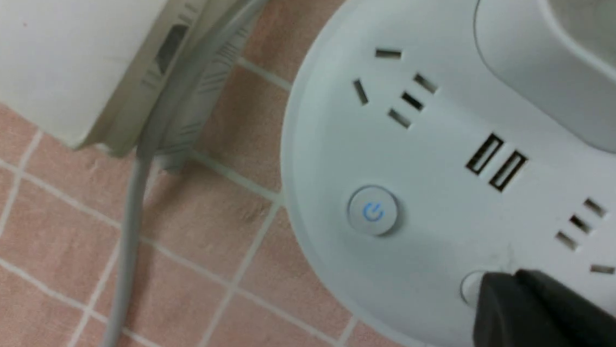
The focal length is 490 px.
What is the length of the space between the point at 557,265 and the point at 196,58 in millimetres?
141

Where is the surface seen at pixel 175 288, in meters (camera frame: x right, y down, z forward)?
(-0.054, 0.047, 0.202)

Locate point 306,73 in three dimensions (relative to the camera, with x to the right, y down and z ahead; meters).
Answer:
(-0.001, -0.033, 0.162)

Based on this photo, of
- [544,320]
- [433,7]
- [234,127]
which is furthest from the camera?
[234,127]

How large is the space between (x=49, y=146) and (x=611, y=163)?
7.98 inches

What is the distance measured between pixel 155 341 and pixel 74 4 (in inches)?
5.22

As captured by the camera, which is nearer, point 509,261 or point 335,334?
point 509,261

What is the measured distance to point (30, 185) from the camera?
0.20 meters

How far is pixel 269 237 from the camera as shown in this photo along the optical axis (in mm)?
196

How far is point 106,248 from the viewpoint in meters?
0.20

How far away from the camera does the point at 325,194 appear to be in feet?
0.53

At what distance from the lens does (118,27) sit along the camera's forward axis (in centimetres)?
15.5

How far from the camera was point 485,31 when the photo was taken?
0.14 m

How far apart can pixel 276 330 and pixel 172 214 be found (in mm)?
63

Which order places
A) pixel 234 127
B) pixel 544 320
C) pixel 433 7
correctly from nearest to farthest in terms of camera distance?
1. pixel 544 320
2. pixel 433 7
3. pixel 234 127

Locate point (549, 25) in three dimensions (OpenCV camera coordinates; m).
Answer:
(0.047, -0.029, 0.096)

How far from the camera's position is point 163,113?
180 millimetres

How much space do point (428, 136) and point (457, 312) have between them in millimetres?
60

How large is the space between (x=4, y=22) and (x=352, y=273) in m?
0.14

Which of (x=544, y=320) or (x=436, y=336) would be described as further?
(x=436, y=336)

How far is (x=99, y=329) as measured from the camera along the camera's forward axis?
208 millimetres

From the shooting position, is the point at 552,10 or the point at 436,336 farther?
the point at 436,336

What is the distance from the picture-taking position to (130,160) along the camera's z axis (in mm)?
196
